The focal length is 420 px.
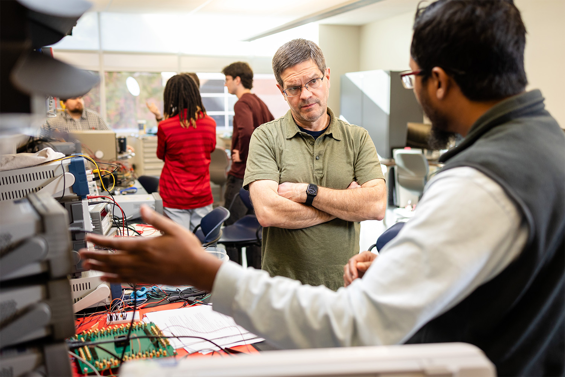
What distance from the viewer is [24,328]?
2.39 ft

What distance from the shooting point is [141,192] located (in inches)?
144

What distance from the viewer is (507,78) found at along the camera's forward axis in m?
0.76

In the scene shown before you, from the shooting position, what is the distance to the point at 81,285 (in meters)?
1.43

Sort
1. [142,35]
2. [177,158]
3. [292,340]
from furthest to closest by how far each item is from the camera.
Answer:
[142,35] → [177,158] → [292,340]

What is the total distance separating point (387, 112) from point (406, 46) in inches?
49.5

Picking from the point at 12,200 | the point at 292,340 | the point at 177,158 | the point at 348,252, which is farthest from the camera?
the point at 177,158

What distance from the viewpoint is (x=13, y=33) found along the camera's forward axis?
0.74 m

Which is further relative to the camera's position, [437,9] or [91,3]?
[91,3]

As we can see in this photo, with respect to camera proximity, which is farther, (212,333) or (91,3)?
(212,333)

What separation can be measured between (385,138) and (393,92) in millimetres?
720

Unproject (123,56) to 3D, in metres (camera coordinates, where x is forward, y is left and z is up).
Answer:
(7.93, 3.03, 2.51)

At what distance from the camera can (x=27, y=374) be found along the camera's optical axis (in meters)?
0.74

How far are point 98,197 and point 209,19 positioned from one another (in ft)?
22.9

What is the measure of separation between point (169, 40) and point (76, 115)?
4.21 meters

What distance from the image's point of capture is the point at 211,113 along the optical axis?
28.8 feet

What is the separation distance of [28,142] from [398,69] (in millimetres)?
6418

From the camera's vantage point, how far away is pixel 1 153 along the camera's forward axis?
116cm

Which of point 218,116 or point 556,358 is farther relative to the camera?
point 218,116

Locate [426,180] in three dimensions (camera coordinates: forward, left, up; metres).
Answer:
(5.32, -1.83, 0.10)

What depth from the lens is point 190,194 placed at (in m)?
3.34

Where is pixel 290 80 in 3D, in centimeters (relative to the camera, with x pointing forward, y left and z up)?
(172, -3, 45)

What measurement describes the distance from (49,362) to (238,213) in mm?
3260
